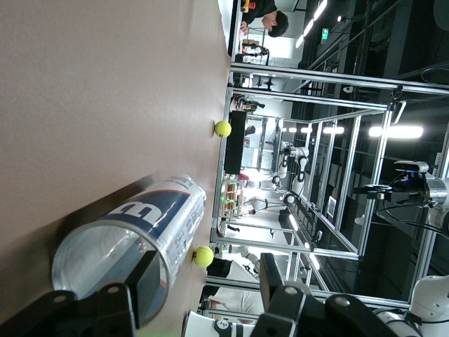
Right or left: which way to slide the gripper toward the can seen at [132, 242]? From what I can see, left.
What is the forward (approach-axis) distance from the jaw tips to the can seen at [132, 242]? I'd say 3.6 inches.
